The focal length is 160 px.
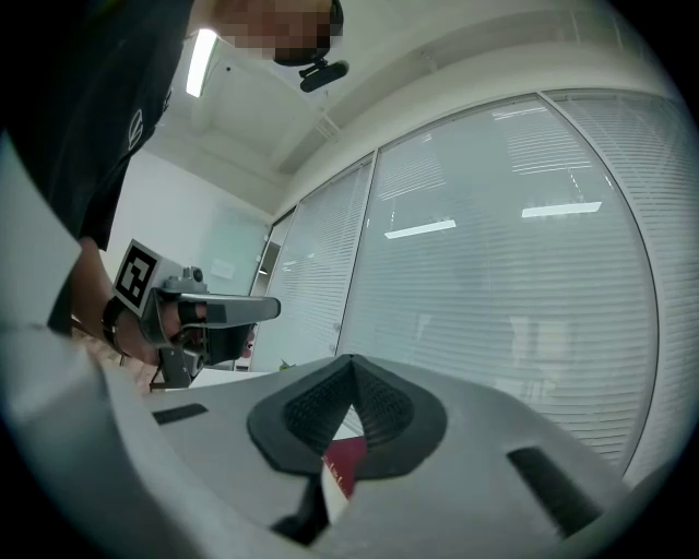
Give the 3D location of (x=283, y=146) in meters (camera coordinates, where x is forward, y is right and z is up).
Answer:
(2.281, -1.148, 2.240)

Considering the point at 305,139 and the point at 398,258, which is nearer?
the point at 398,258

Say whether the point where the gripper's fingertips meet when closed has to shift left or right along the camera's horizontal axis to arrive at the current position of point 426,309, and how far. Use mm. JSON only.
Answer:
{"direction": "right", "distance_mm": 260}

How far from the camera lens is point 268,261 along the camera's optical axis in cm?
237.9

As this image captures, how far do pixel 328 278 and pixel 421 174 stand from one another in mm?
748

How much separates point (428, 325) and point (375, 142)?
4.785 feet

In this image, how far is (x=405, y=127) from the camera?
37.46 inches

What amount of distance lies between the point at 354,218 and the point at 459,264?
2.173ft

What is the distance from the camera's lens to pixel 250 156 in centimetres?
239.9

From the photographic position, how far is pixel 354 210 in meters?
0.998

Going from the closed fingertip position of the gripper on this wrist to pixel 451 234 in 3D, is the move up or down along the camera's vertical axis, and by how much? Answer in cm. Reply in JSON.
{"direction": "up", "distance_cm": 20.9}

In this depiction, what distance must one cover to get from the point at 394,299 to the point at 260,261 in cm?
235.1

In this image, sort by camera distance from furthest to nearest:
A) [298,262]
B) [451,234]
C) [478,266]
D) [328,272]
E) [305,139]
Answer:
[305,139] > [298,262] > [328,272] > [451,234] > [478,266]

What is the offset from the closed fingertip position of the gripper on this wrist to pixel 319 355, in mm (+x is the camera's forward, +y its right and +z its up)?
(654, -145, -332)

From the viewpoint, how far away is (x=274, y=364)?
1.031 m

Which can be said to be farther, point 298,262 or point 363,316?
point 298,262

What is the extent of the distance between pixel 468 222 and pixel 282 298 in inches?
50.44

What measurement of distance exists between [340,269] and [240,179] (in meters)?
2.816

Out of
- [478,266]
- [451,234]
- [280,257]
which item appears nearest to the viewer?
[478,266]

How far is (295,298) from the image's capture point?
110.9 cm

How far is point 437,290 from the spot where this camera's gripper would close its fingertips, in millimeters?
499

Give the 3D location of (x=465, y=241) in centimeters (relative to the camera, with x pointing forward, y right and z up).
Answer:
(49.1, 39.5, 12.1)

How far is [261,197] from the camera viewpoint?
2.535m

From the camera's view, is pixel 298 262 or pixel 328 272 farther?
pixel 298 262

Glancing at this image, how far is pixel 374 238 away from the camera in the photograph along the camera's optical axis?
2.596 feet

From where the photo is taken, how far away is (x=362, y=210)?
928 millimetres

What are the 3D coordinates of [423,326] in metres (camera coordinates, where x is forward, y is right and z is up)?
(0.500, 0.237, -0.163)
